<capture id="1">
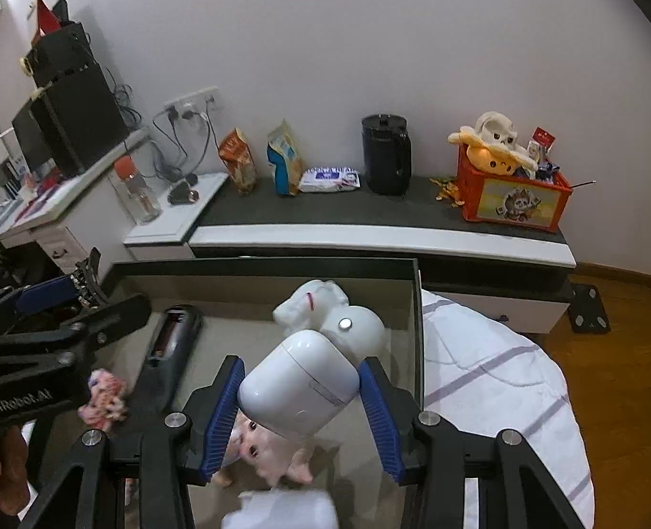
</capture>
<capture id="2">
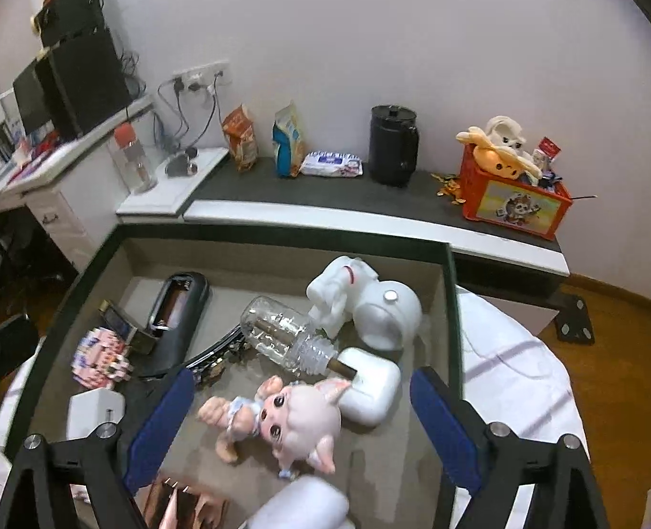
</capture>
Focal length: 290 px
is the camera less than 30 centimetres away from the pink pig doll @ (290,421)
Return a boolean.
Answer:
true
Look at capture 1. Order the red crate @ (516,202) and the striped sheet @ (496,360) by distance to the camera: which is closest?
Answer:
the striped sheet
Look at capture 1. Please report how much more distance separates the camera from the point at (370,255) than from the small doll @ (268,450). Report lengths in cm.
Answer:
62.8 centimetres
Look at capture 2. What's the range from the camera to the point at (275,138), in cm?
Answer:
80.5 centimetres
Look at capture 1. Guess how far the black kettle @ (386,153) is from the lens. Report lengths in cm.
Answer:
76.4 centimetres
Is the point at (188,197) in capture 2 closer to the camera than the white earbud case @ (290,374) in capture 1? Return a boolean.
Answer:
false
